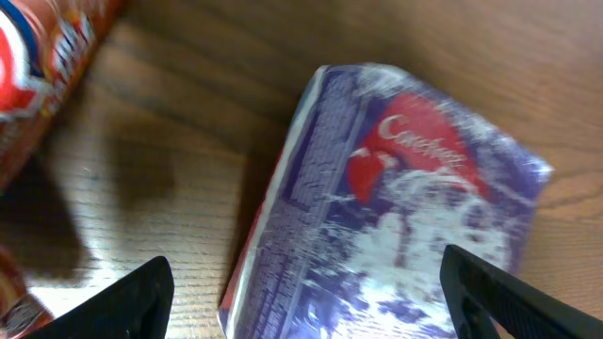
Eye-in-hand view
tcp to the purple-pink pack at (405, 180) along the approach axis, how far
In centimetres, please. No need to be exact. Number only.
2
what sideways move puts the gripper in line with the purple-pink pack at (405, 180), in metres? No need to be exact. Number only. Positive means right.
0.04
